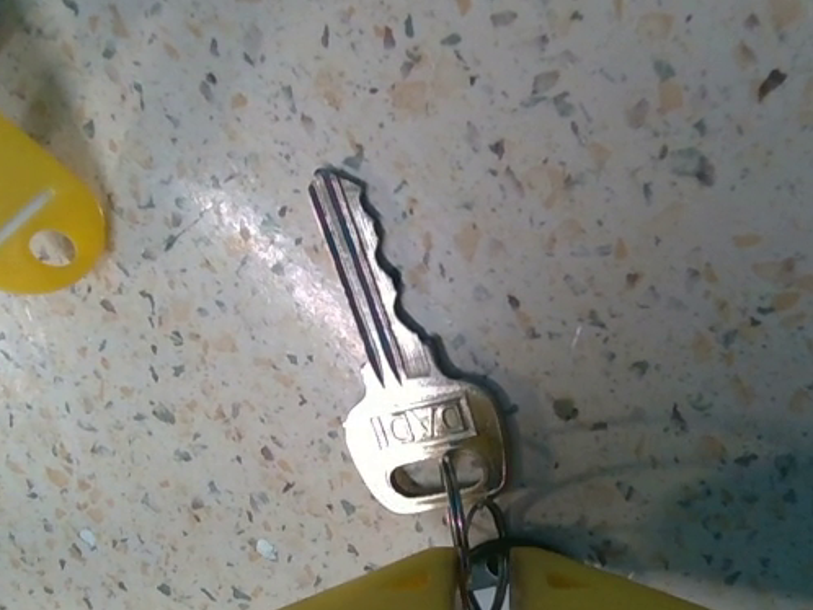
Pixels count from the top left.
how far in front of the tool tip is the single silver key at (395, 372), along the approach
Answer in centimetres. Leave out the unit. 1.6
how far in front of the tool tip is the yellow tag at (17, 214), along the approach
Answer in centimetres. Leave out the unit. 2.5
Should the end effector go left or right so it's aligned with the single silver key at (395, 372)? left
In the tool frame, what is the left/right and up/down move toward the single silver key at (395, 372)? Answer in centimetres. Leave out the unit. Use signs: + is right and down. (-1.3, -2.6)
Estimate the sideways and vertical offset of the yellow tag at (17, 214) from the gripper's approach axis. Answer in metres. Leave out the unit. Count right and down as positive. (-0.070, -0.048)
